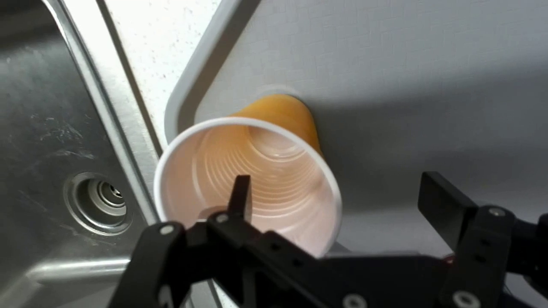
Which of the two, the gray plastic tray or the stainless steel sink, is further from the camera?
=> The stainless steel sink
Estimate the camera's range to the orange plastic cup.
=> About 253 mm
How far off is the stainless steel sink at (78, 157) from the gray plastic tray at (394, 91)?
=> About 449 mm
